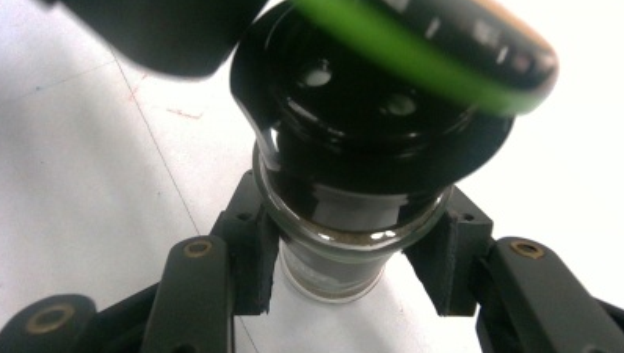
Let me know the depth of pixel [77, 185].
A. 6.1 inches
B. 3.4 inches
A
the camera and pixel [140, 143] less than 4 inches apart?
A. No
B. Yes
A
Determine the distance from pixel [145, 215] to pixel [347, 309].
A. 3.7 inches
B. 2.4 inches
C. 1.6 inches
A
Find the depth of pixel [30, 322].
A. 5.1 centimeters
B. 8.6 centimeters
A
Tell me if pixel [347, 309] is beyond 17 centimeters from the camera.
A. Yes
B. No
B
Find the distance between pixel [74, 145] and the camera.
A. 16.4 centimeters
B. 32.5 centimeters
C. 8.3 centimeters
A
